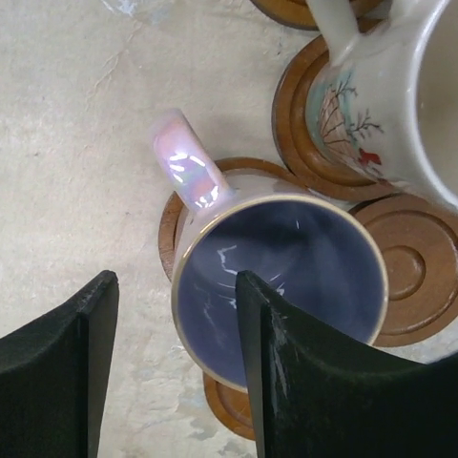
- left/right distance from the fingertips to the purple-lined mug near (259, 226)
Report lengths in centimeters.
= right by 5.0
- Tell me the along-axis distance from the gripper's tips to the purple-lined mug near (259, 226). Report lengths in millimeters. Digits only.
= 86
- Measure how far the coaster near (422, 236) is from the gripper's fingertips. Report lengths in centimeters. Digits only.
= 20.8
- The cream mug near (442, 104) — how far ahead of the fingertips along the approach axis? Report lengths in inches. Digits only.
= 4.8
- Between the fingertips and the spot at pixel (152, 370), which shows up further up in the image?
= the fingertips
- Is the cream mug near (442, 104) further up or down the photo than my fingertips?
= up
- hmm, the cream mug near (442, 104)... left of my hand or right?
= right
